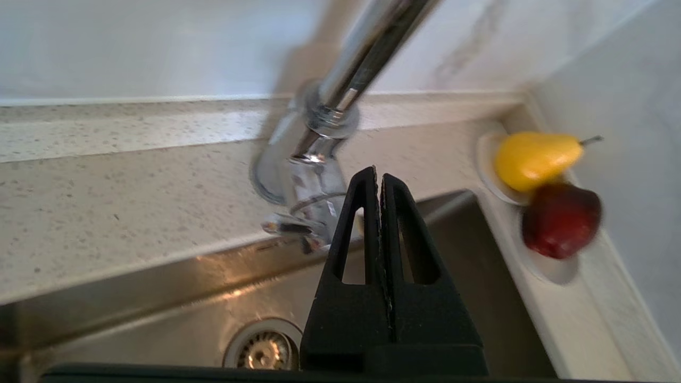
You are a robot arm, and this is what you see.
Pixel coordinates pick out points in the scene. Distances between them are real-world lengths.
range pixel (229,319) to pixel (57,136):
301 millimetres
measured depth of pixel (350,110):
236 millimetres
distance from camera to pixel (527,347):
427 millimetres
